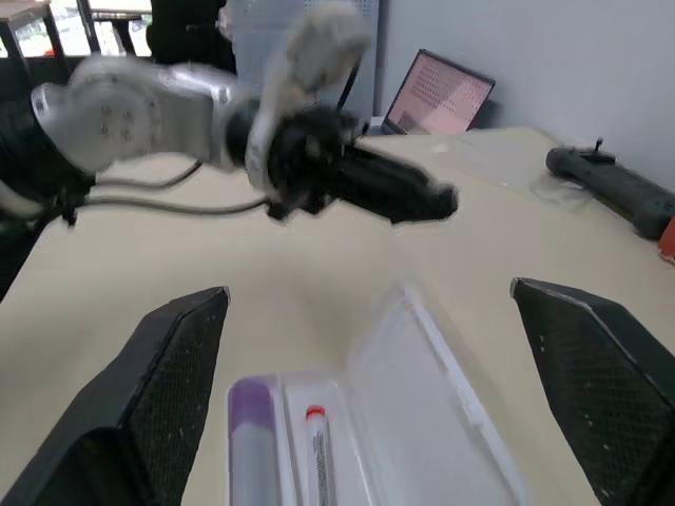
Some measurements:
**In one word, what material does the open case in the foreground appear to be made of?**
Plastic

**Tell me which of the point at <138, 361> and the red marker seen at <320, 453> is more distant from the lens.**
The red marker seen at <320, 453>

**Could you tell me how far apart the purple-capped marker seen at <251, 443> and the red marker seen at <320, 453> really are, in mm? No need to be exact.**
45 millimetres

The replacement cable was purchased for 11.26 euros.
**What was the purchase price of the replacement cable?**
11.26 euros

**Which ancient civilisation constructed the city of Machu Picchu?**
Machu Picchu was constructed by the Inca civilisation.

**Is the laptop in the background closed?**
No, the laptop in the background is open.

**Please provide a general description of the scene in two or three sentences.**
A pale tabletop is seen between the two dark jaws of a gripper, with an open case holding two pen-like items in the foreground. A grey and black robotic arm extends over the table from the left. An open laptop stands near the wall in the background.

